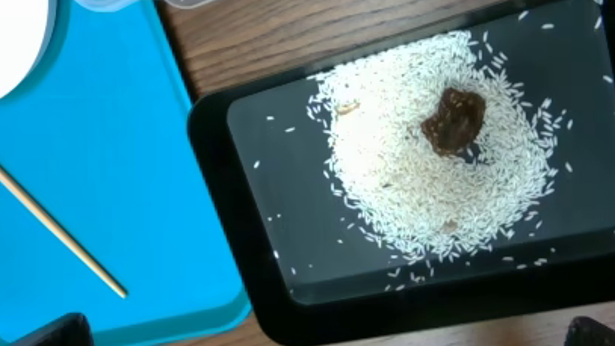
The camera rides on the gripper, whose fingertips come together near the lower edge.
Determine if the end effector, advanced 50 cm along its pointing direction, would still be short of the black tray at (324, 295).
Nope
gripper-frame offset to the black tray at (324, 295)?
Left by 0.2 cm / down by 17.5 cm / forward by 22.5 cm
